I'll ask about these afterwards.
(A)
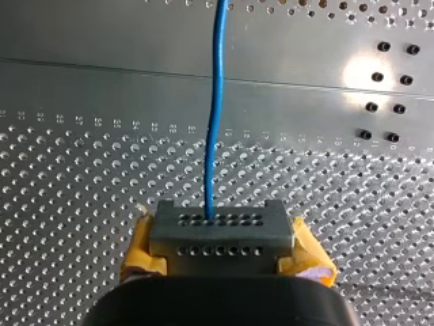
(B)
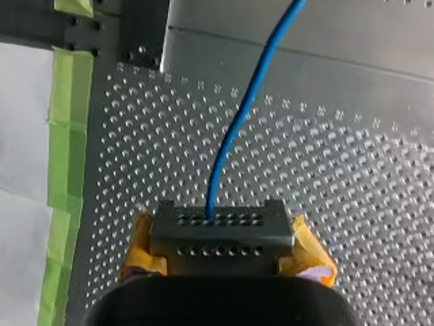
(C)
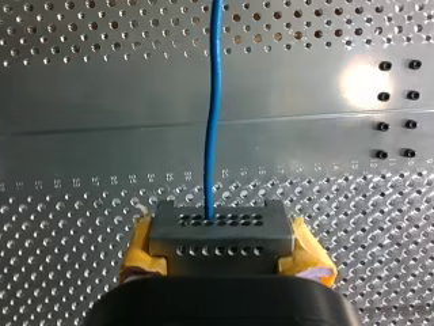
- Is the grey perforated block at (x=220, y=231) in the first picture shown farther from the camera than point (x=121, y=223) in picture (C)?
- no
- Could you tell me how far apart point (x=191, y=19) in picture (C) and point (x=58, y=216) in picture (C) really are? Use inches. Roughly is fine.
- 10 in
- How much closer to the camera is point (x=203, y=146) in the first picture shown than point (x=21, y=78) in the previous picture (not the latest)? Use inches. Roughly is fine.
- 3 in
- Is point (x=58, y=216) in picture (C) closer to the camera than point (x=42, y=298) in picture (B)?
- yes
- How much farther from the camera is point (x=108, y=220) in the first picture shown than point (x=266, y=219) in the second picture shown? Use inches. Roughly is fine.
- 14 in
